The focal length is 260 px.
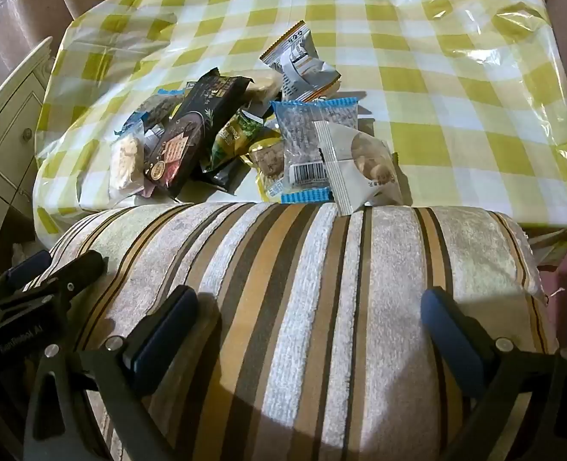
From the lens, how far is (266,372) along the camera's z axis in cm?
8.9

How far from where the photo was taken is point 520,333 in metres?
0.077

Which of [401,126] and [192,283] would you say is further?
[401,126]

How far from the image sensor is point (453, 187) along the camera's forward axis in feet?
0.635

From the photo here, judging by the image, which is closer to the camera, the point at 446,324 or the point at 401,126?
the point at 446,324

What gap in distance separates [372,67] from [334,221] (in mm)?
251

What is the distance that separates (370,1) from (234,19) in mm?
269

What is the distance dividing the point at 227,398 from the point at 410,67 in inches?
14.96

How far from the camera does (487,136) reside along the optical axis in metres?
0.207

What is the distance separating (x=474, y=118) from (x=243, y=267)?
0.287 m

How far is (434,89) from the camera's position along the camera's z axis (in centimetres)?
24.6

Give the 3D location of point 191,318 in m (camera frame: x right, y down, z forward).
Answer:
(-0.039, 0.038, 0.103)

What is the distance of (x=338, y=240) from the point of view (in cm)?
13.4

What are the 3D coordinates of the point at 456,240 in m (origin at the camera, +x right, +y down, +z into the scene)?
(0.098, 0.007, 0.128)

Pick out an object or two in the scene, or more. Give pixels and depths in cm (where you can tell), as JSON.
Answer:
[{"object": "blue-edged clear packet", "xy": [305, 143]}, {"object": "grey-and-white packet", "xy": [300, 66], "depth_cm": 19.9}, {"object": "white packet", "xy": [360, 165], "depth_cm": 16.5}]

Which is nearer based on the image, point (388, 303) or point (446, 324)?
point (446, 324)

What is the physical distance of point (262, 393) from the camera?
0.083 metres

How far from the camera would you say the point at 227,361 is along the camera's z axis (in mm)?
94
